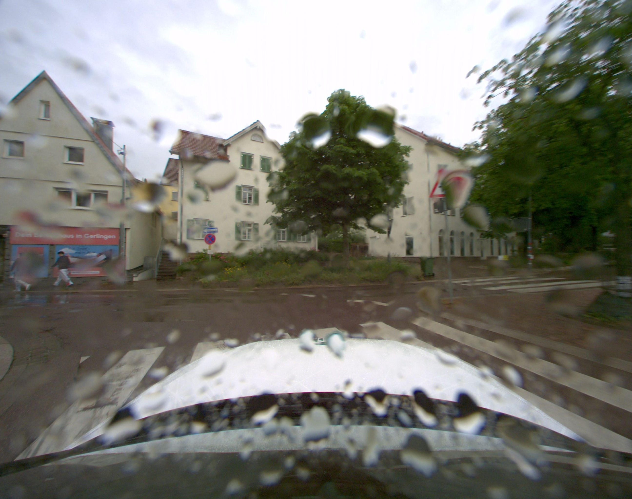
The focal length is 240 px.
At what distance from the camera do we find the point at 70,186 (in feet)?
44.1

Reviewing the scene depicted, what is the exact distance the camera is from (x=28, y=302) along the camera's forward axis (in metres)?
11.2

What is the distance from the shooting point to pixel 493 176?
5.96m

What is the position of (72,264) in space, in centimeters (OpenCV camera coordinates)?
(-1358, 88, 1294)

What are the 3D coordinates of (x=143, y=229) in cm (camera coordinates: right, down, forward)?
(-1309, -133, 1744)

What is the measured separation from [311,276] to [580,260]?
19.0 m

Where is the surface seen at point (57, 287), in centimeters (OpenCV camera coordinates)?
(-1471, 218, 1321)

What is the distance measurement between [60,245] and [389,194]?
1811 centimetres

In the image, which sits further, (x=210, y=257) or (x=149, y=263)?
(x=149, y=263)

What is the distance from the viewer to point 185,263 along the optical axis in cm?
1449

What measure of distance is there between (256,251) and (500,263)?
16.1 m

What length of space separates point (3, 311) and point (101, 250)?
5.21 m

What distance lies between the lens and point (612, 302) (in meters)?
4.50

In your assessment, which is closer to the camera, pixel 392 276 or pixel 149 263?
pixel 392 276

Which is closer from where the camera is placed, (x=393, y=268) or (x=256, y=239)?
(x=393, y=268)

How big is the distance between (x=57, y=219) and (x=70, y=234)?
961mm

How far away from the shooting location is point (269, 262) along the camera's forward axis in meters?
12.5

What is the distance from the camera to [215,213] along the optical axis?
16.6m

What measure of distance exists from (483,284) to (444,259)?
1286cm

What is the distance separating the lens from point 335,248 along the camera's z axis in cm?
2305

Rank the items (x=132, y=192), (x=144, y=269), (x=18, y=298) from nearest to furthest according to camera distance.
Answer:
(x=18, y=298) → (x=132, y=192) → (x=144, y=269)

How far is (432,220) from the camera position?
20313 millimetres

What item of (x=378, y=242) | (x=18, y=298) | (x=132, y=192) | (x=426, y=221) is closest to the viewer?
(x=18, y=298)
